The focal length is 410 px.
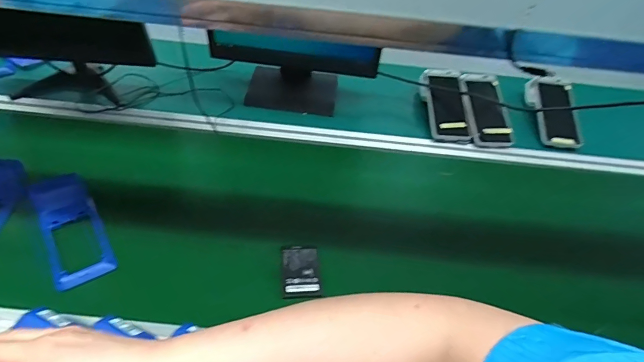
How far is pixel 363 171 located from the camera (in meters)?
0.841

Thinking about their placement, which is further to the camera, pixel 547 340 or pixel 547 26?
pixel 547 26

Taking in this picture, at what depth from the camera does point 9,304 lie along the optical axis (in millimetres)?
557

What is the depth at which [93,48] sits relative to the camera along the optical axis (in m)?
0.806

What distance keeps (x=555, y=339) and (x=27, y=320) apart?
1.859ft

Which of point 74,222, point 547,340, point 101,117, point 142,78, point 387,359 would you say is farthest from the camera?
point 142,78

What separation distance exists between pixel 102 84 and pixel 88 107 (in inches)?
2.54

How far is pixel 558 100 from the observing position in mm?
938

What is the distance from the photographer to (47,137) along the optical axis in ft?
2.916

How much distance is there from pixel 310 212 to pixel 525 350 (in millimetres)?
553

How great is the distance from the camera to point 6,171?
66.6 centimetres

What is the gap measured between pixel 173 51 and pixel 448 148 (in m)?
0.630

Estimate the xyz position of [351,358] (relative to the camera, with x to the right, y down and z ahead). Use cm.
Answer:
(2.1, 12.9, 29.6)

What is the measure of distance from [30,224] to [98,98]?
318mm

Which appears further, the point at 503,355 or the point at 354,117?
the point at 354,117

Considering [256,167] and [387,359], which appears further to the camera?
[256,167]

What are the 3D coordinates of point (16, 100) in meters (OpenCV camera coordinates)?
(-0.617, -0.162, 0.827)

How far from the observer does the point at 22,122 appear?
0.901 m

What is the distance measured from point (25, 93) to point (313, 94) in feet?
1.969

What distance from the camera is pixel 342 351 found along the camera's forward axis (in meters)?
0.297

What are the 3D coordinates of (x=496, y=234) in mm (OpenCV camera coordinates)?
(340, 104, 801)

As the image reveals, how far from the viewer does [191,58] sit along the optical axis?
0.920 m

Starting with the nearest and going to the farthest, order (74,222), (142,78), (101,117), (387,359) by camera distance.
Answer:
(387,359) < (74,222) < (101,117) < (142,78)
